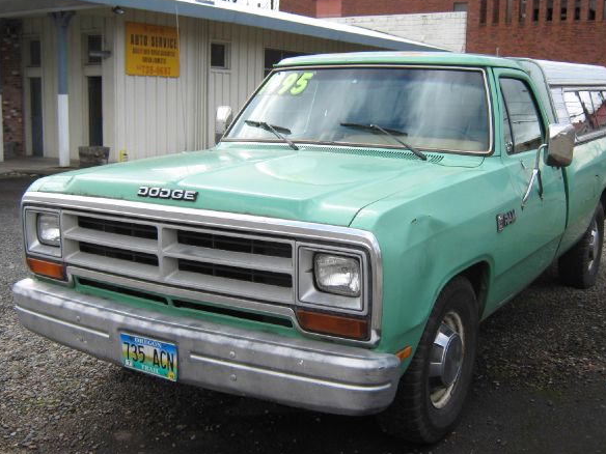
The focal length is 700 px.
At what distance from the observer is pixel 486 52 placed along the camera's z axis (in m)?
31.0

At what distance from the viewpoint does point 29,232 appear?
367cm

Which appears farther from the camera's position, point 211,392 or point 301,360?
point 211,392

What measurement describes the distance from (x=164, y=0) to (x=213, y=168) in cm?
1207

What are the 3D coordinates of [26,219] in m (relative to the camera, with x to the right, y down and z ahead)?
(-1.44, -0.04, 3.66)

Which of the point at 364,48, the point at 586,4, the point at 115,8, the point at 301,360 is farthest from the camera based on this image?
the point at 586,4

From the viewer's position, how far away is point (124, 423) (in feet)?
12.2

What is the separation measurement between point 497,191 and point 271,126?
155 cm

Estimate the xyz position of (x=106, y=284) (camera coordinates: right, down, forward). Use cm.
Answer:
(-96, 28, 344)

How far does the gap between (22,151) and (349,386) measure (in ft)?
58.5

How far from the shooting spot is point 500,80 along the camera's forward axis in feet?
14.3

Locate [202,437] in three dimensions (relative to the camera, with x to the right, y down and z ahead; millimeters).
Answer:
(-508, 1072, 3567)

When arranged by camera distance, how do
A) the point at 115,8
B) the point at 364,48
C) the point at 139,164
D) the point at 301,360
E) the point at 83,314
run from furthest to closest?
the point at 364,48 > the point at 115,8 > the point at 139,164 > the point at 83,314 > the point at 301,360

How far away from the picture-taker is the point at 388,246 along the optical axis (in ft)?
9.02

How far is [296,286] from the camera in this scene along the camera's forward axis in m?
2.85

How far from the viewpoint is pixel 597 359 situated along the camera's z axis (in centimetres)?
464

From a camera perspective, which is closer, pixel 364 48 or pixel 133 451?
pixel 133 451

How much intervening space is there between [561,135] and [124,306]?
2559 millimetres

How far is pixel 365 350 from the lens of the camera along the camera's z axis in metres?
2.80

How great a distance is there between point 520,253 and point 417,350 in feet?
4.26

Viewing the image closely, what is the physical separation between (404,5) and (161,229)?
34131 millimetres

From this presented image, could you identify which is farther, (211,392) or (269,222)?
(211,392)

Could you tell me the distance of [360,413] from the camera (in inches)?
109
